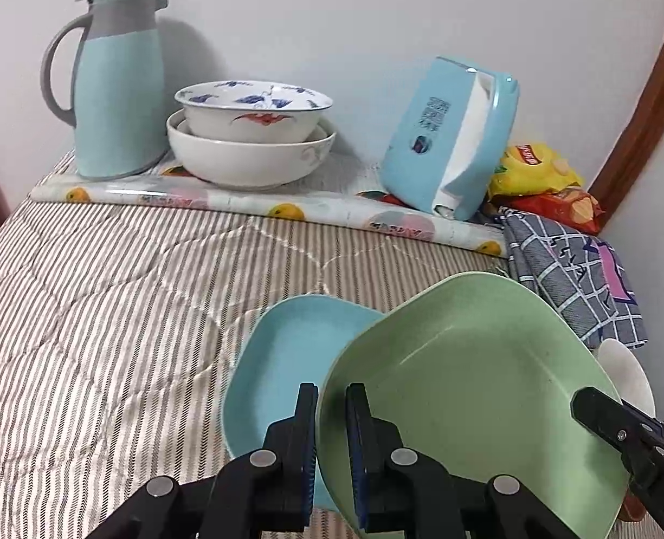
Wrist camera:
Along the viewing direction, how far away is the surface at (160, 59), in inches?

Around 12.2 inches

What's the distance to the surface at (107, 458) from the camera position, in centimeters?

Around 15.2 centimeters

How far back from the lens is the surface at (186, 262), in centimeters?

Around 27.8 centimeters

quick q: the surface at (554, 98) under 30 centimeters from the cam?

No

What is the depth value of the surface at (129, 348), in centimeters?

Around 21.1 centimeters

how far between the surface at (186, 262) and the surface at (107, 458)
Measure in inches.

Around 7.0 inches

